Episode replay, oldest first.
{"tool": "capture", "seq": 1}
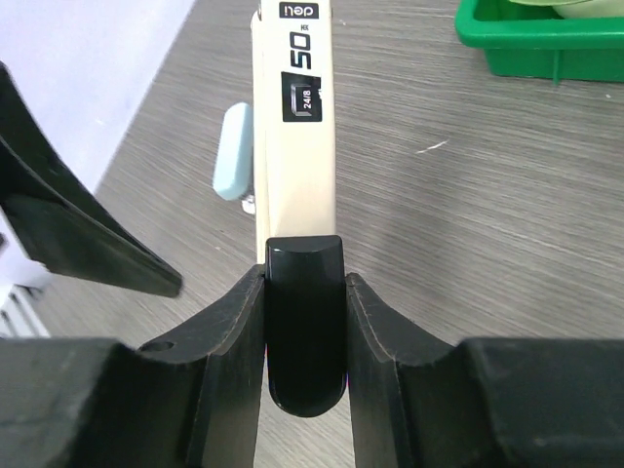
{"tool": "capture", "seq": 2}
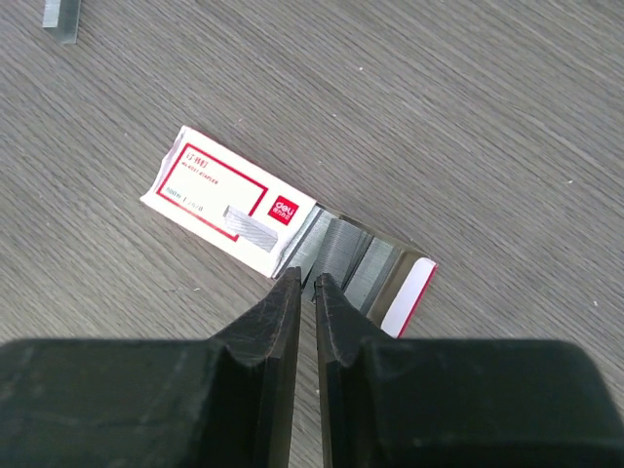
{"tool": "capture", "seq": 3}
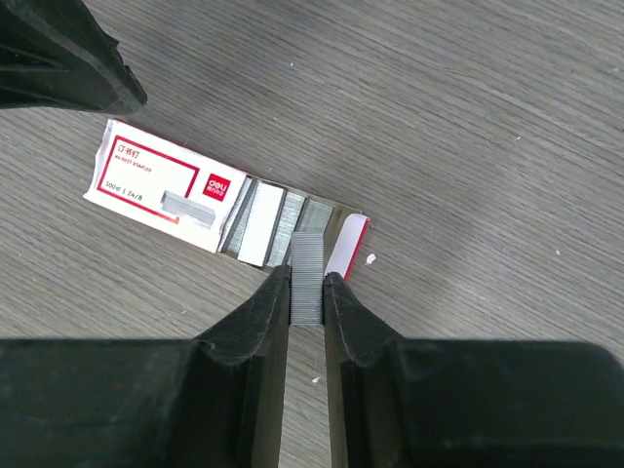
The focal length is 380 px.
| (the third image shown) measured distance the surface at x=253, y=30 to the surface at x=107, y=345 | 17.5 centimetres |
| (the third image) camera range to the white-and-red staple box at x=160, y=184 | 16.8 centimetres |
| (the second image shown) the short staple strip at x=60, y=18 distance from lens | 18.3 centimetres |
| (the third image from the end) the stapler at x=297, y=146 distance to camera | 12.3 centimetres |
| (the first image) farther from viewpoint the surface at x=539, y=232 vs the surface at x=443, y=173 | The surface at x=443, y=173 |
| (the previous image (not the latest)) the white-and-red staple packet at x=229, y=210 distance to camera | 16.7 centimetres |
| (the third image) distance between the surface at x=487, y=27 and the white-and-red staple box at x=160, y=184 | 16.0 centimetres |
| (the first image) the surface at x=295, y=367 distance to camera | 12.5 centimetres |
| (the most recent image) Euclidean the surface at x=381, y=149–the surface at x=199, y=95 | 8.9 centimetres |
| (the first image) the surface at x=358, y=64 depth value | 35.4 centimetres |
